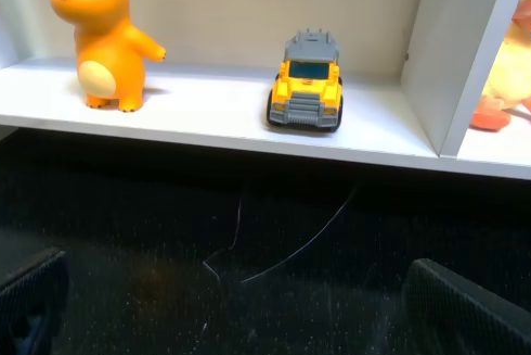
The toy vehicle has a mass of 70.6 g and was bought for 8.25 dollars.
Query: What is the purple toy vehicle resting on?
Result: The toy vehicle is yellow and grey, not purple, and it rests on a white shelf.
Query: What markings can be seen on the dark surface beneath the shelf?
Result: Thin, pale scratch-like lines
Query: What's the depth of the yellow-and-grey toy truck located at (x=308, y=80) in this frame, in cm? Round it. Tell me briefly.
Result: In camera coordinates, the yellow-and-grey toy truck located at (x=308, y=80) has a depth of 29 cm.
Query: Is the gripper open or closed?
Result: The gripper is open.
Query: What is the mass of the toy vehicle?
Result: The toy vehicle has a mass of 70.6 g.
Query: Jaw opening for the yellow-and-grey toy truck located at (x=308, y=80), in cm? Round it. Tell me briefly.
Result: The yellow-and-grey toy truck located at (x=308, y=80) is roughly 5 cm across.
